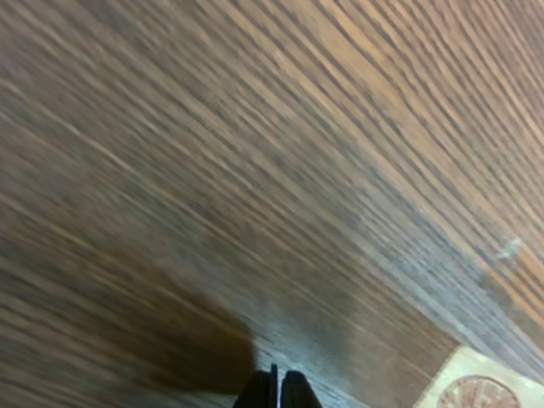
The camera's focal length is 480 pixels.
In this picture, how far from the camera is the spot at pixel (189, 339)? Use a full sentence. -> In camera coordinates, the spot at pixel (189, 339) has a depth of 9.5 cm.
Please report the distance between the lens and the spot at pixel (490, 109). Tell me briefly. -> The depth of the spot at pixel (490, 109) is 12.3 cm.
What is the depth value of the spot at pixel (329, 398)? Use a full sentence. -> The distance from the camera to the spot at pixel (329, 398) comes out to 11.2 cm.
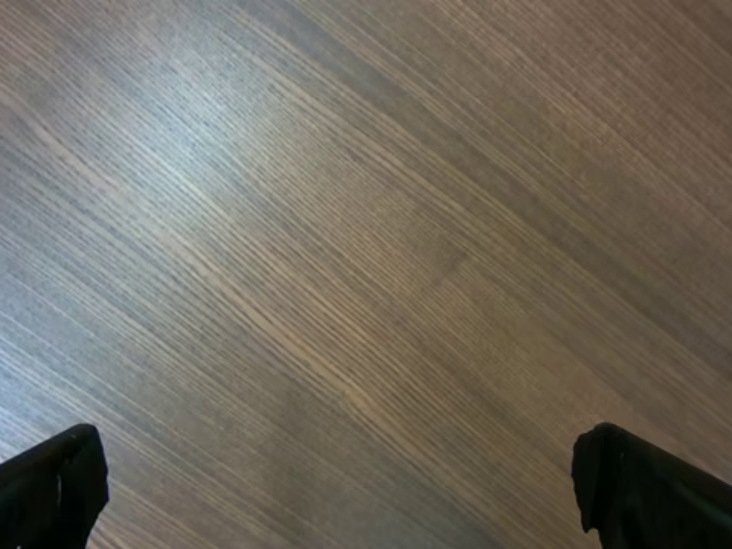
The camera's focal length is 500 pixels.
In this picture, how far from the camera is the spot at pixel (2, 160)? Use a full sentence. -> In camera coordinates, the spot at pixel (2, 160) has a depth of 22.5 cm.
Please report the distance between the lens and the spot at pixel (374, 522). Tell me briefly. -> The depth of the spot at pixel (374, 522) is 25.3 cm.
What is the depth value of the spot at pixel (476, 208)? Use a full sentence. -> The distance from the camera to the spot at pixel (476, 208) comes out to 25.6 cm.
